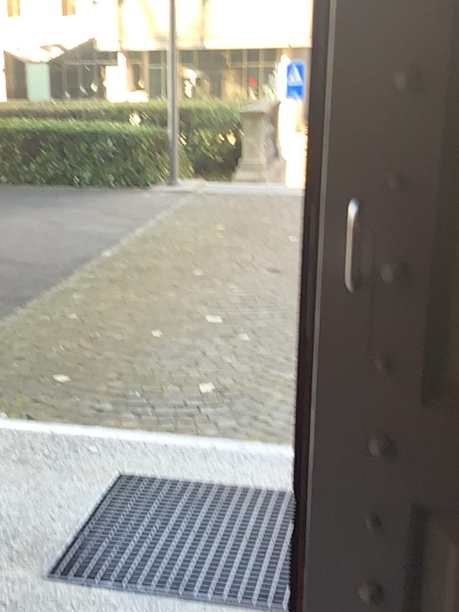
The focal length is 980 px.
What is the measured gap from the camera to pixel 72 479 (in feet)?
11.3

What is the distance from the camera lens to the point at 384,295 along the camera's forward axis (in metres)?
1.64

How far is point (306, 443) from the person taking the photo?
5.92ft

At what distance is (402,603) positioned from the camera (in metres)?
1.77

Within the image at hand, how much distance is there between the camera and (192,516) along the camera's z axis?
10.3 ft

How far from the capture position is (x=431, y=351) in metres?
1.65

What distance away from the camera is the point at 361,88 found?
1.58m

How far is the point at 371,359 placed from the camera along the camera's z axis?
1667mm
